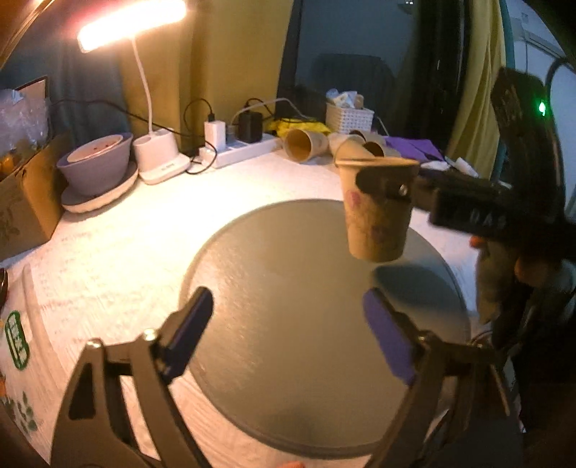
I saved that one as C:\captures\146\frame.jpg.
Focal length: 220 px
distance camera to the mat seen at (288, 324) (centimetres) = 18
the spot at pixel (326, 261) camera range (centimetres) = 24
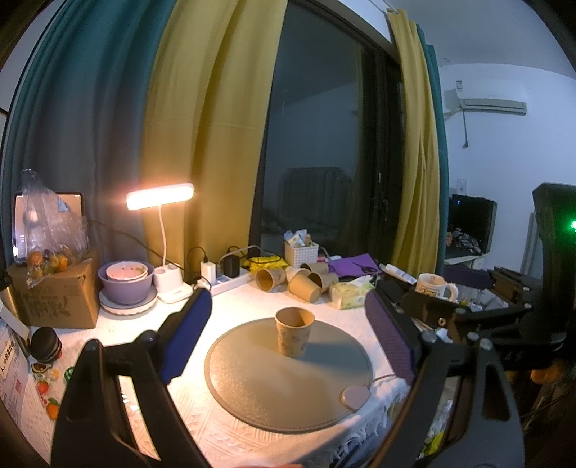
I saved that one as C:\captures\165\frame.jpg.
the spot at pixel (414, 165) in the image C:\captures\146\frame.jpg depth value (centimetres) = 12
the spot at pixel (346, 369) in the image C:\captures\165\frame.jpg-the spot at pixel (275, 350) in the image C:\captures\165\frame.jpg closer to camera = spot at pixel (346, 369) in the image C:\captures\165\frame.jpg
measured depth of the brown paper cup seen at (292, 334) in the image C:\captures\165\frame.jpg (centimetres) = 36
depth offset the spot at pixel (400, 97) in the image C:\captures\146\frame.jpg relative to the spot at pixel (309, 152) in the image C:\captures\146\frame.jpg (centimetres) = 39
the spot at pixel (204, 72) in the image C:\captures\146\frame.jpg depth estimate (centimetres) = 34
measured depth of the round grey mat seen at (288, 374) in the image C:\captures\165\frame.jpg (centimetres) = 34
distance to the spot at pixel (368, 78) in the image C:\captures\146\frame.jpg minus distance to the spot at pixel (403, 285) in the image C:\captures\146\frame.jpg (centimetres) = 43
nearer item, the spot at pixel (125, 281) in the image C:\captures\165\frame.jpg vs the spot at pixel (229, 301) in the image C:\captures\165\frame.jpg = spot at pixel (125, 281) in the image C:\captures\165\frame.jpg
